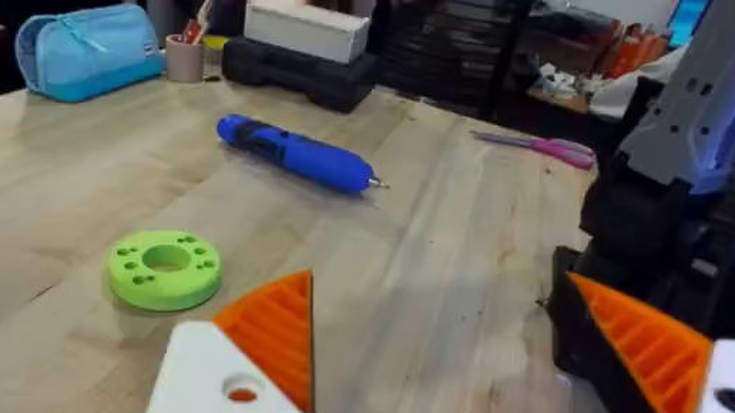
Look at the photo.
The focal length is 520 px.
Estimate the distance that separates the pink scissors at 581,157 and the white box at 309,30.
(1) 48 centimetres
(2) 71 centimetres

1

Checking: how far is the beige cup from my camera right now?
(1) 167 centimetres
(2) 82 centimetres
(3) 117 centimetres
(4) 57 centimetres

2

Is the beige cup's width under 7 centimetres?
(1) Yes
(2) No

1

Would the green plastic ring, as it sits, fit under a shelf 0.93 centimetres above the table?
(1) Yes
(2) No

2

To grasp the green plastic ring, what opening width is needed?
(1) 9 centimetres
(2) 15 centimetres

1

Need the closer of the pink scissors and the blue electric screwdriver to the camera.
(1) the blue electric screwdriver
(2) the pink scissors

1

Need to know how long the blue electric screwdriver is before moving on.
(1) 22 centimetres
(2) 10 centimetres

1

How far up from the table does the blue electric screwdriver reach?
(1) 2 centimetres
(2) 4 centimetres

2

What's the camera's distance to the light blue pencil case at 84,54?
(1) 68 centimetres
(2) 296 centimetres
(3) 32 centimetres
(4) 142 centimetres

1

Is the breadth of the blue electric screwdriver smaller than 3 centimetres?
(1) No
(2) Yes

1

